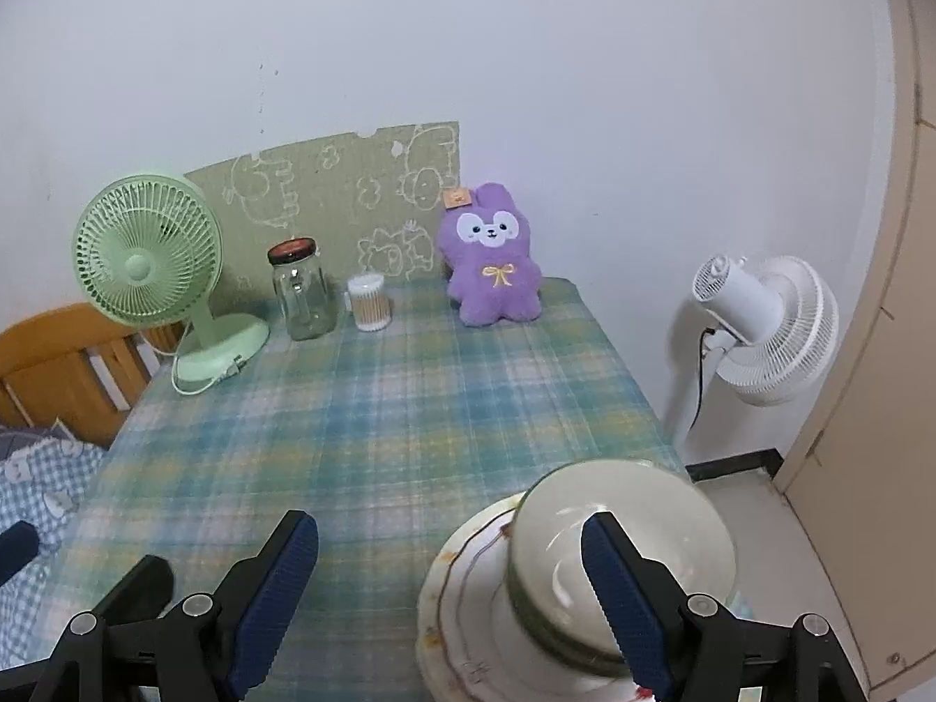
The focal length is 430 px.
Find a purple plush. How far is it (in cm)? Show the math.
Location: (494, 256)
Edges: (446, 264), (530, 248)
Apparent size = sqrt((530 - 446)^2 + (264 - 248)^2) = 86 px
Actual size ≈ 12.3 cm
Depth = focal length * actual size / apparent size = 430 * 12.3 / 86 = 61.5 cm
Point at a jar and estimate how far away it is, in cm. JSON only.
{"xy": [303, 291], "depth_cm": 55.3}
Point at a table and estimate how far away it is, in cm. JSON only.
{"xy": [382, 416], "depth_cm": 47.5}
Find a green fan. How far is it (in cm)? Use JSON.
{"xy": [148, 263], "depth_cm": 39.9}
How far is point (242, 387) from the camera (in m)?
0.540
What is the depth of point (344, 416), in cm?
48.0
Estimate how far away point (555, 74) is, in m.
0.496
